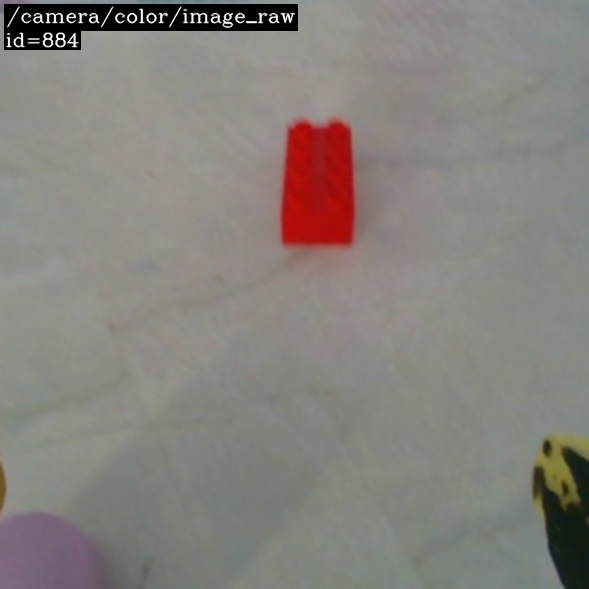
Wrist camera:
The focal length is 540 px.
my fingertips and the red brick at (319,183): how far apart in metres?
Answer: I estimate 0.164 m.
